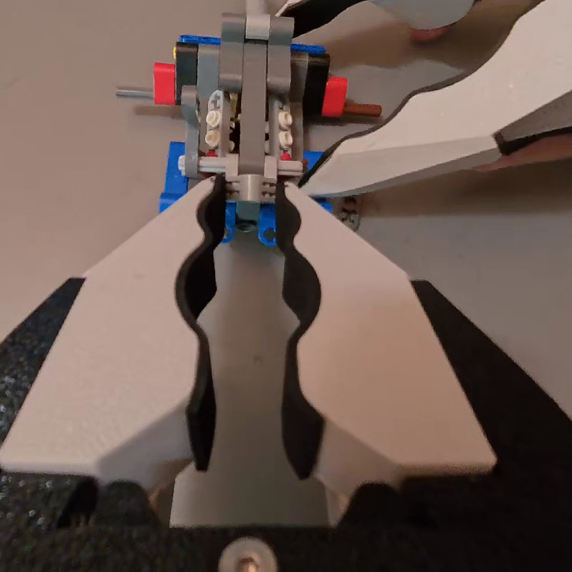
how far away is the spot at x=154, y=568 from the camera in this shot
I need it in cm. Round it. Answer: 5
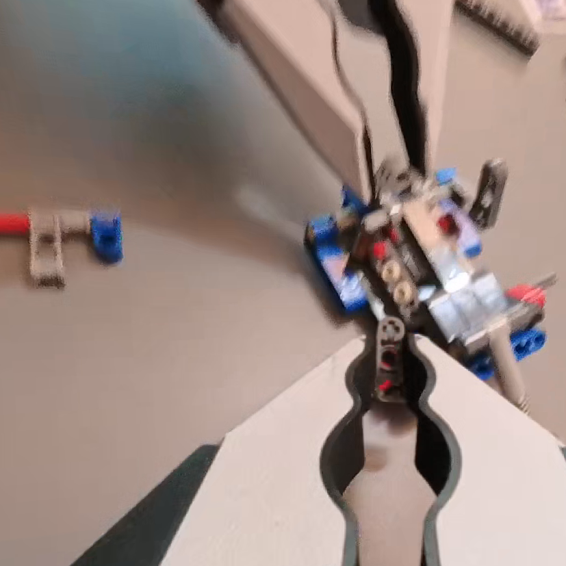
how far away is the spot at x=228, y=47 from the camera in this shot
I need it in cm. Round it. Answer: 25
